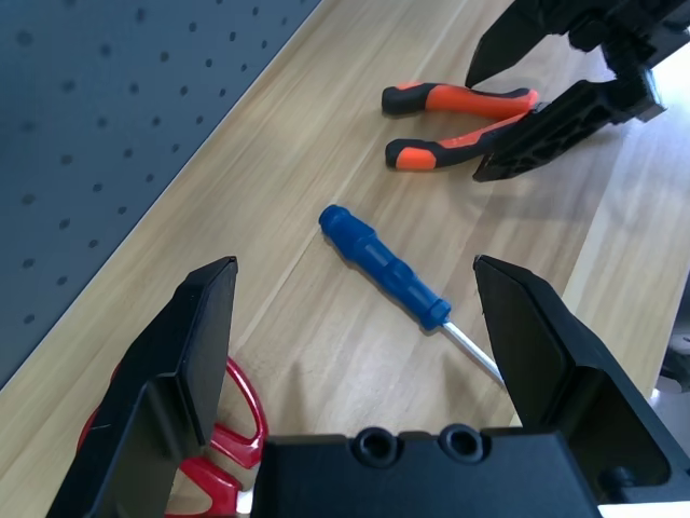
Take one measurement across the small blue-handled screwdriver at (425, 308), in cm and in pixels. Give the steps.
True size ≈ 13.4 cm
Edges: (325, 209), (499, 381)
Size in the image = sqrt((499 - 325)^2 + (381 - 209)^2) = 245 px
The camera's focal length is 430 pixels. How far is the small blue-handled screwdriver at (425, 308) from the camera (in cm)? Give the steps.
Distance from the camera = focal length * true size / size in the image = 430 * 13.4 / 245 = 23.5 cm
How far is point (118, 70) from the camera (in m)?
0.201
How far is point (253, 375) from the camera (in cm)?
23.3
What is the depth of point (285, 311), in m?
0.245
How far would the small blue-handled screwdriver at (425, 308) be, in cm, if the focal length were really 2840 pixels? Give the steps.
Distance from the camera = focal length * true size / size in the image = 2840 * 13.4 / 245 = 155.3 cm
